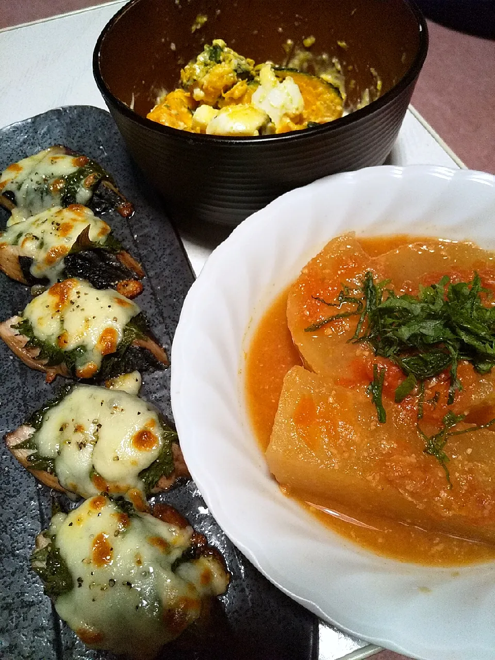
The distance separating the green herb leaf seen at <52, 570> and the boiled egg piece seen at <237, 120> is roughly 17.5 centimeters.
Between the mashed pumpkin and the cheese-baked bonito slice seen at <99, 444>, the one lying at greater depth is the mashed pumpkin.
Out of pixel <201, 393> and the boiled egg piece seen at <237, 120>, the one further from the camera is the boiled egg piece seen at <237, 120>.
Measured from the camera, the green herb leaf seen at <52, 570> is 23.1 centimeters away.
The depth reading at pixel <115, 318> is 27.6 centimeters.
